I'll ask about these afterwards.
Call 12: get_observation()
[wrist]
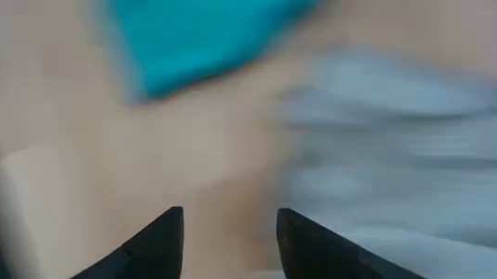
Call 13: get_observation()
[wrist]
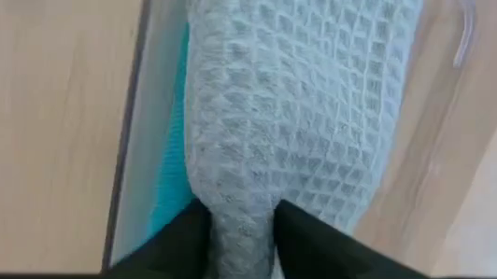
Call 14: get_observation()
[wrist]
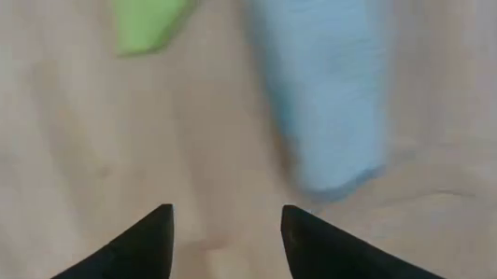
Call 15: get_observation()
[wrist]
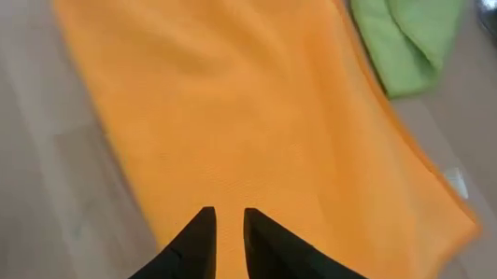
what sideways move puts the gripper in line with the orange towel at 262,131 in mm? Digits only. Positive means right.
29
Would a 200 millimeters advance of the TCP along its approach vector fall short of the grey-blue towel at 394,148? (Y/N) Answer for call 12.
N
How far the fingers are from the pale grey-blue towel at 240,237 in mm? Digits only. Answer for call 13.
19
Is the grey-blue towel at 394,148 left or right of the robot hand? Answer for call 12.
right
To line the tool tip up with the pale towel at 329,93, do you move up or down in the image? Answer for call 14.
up
